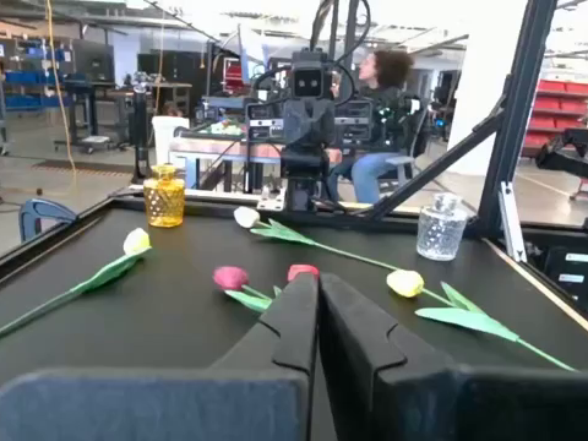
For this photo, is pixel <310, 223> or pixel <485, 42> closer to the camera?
pixel <310, 223>
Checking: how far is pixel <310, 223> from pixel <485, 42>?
about 393.3 cm
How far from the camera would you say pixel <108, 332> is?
about 39.2 cm
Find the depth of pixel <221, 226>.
about 71.2 cm
